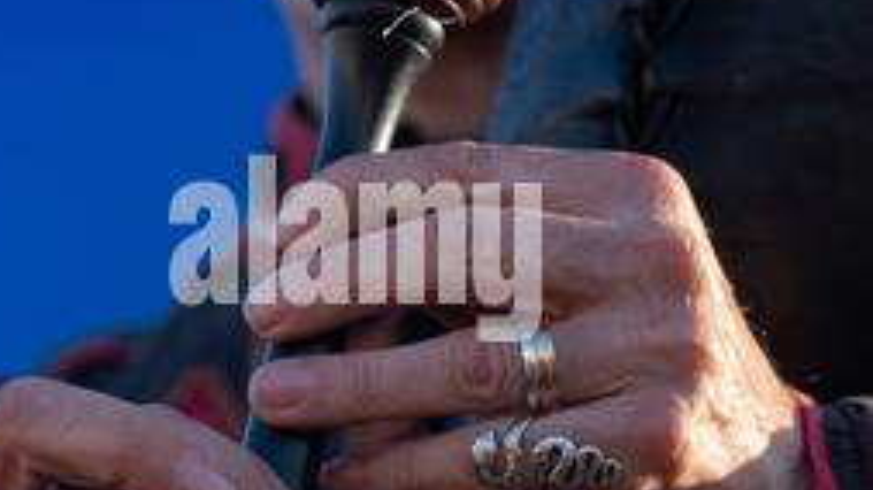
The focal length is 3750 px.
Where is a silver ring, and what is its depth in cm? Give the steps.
Location: (543, 464)
Edge pixels: (471, 453), (622, 474)
Size in the image = sqrt((622 - 471)**2 + (474 - 453)**2) = 152 px
Physical size ~ 3.1 cm
Distance from the camera = focal length * physical size / size in the image = 3750 * 3.1 / 152 = 76.5 cm
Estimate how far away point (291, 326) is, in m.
0.768
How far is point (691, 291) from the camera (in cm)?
76.7
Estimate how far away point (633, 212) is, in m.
0.765
